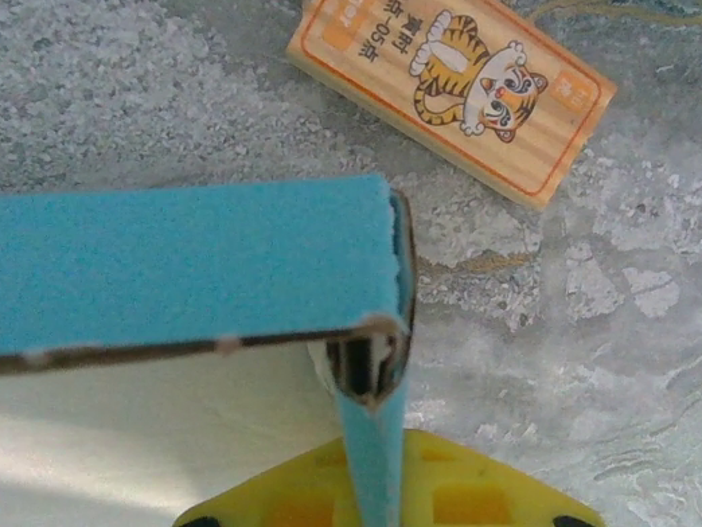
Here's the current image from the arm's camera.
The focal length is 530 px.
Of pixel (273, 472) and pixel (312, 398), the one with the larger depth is pixel (312, 398).
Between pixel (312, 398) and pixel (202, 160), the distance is 5.9 cm.
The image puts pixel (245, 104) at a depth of 11.2 cm.
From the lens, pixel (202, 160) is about 11.4 cm away.
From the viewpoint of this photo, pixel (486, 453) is 13.4 cm away.
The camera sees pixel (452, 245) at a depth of 12.1 cm.
